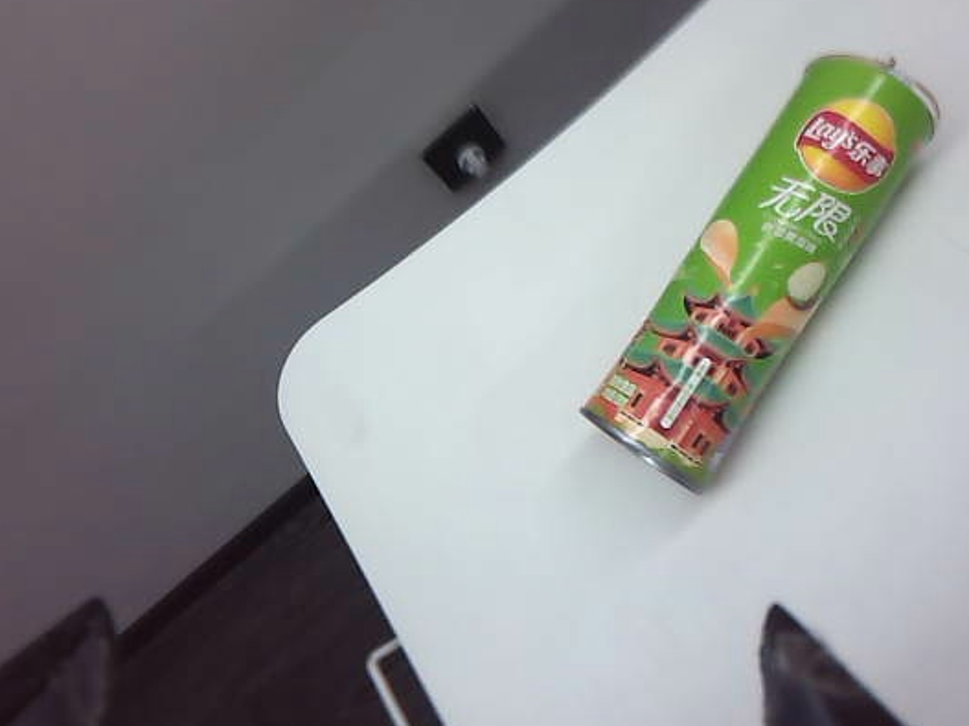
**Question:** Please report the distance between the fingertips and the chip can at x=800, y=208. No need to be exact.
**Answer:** The gap is 12 inches.

